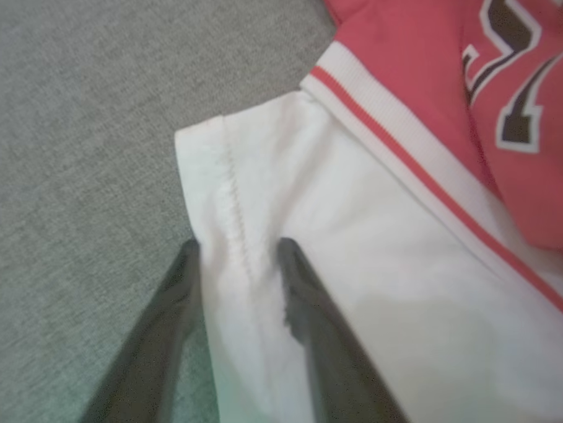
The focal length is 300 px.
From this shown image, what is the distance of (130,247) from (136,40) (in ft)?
0.243

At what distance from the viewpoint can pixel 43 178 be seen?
0.295 feet

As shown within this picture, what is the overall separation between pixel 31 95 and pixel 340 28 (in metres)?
0.113

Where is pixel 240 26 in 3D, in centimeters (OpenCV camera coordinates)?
(-1.5, -6.7, 11.1)

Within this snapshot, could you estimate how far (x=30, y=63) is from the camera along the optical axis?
9.5 centimetres

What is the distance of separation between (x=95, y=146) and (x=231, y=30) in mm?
64

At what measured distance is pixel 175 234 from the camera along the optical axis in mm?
95

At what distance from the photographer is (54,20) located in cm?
10.0

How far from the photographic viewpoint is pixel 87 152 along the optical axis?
0.094m

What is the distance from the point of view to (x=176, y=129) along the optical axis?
10.0 cm

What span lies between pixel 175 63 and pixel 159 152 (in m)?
0.033

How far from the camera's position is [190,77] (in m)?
0.104

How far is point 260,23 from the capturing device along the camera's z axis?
11.2cm

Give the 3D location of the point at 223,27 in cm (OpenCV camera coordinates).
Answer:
(-2.1, -6.7, 10.9)

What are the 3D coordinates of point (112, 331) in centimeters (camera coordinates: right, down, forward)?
(-5.3, 3.8, 8.8)

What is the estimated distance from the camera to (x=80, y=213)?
0.091 meters

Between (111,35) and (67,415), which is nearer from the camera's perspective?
(67,415)

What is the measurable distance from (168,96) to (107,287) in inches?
2.65
